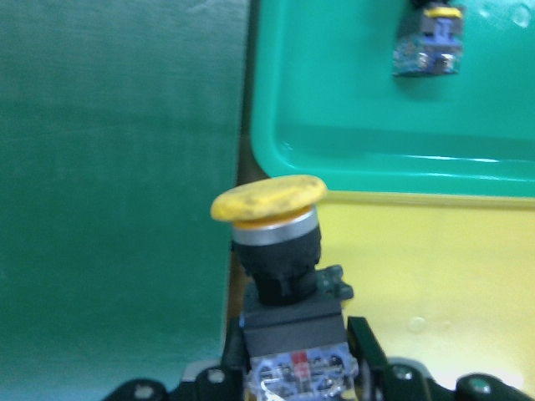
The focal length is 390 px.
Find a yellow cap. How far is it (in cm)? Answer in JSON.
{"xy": [266, 200], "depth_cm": 12.6}
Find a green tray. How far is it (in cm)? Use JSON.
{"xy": [335, 119], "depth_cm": 27.4}
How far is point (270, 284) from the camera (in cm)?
13.5
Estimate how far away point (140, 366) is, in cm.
21.8
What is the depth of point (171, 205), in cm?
20.1
